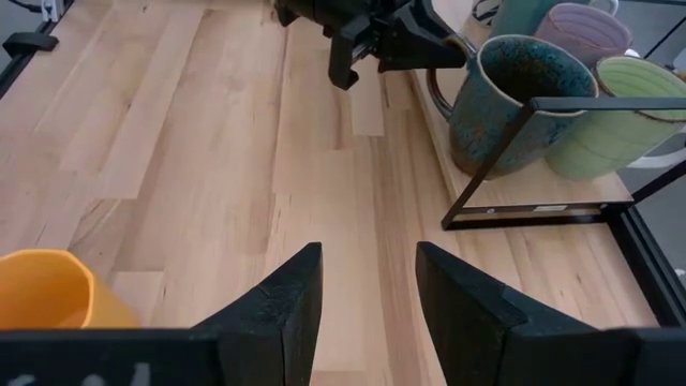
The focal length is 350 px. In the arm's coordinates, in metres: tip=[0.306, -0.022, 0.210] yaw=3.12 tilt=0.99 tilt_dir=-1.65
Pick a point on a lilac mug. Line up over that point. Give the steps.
Lilac mug: pixel (577, 27)
Going straight down, the gripper lands at: (329, 374)
Gap right in the image: about 0.239 m
Gap up in the image: about 0.300 m
Image right, in the arm's axes = (cos(yaw), sin(yaw)) = (cos(3.12), sin(3.12)) = (-1.000, 0.022)
Image up, in the arm's axes = (-sin(yaw), cos(yaw)) = (-0.022, -1.000)
Move = gap right * image right + gap up * image up = 0.239 * (-1.000, 0.022) + 0.300 * (-0.022, -1.000) = (-0.246, -0.295) m
New position = tip + move = (0.306, -0.022) + (-0.246, -0.295) = (0.060, -0.317) m
Distance to move = sqrt((-0.246)^2 + (-0.295)^2) = 0.384 m
Already lined up (within 0.02 m)? 0.384 >= 0.02, so no
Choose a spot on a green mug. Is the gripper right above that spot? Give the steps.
Green mug: pixel (613, 137)
Going straight down, the gripper lands at: (329, 374)
Gap right in the image: about 0.237 m
Gap up in the image: about 0.170 m
Image right, in the arm's axes = (cos(yaw), sin(yaw)) = (cos(3.12), sin(3.12)) = (-1.000, 0.022)
Image up, in the arm's axes = (-sin(yaw), cos(yaw)) = (-0.022, -1.000)
Move = gap right * image right + gap up * image up = 0.237 * (-1.000, 0.022) + 0.170 * (-0.022, -1.000) = (-0.241, -0.165) m
New position = tip + move = (0.306, -0.022) + (-0.241, -0.165) = (0.065, -0.187) m
Distance to move = sqrt((-0.241)^2 + (-0.165)^2) = 0.292 m
Lined up (within 0.02 m)? 0.292 >= 0.02, so no
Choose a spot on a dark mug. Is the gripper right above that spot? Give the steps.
Dark mug: pixel (520, 68)
Going straight down, the gripper lands at: (329, 374)
Gap right in the image: about 0.164 m
Gap up in the image: about 0.239 m
Image right, in the arm's axes = (cos(yaw), sin(yaw)) = (cos(3.12), sin(3.12)) = (-1.000, 0.022)
Image up, in the arm's axes = (-sin(yaw), cos(yaw)) = (-0.022, -1.000)
Move = gap right * image right + gap up * image up = 0.164 * (-1.000, 0.022) + 0.239 * (-0.022, -1.000) = (-0.169, -0.235) m
New position = tip + move = (0.306, -0.022) + (-0.169, -0.235) = (0.137, -0.257) m
Distance to move = sqrt((-0.169)^2 + (-0.235)^2) = 0.289 m
Lined up (within 0.02 m)? 0.289 >= 0.02, so no
